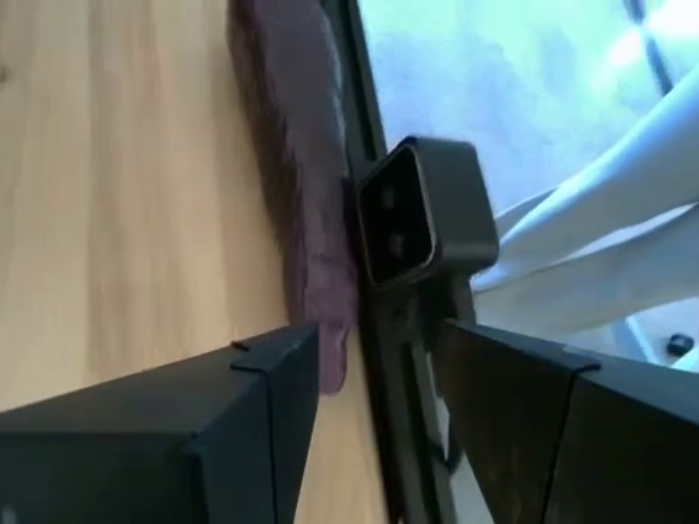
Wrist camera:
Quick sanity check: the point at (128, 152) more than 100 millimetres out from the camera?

Yep.

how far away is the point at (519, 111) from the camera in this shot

Approximately 1489 millimetres.

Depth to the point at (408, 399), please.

Approximately 182 millimetres.

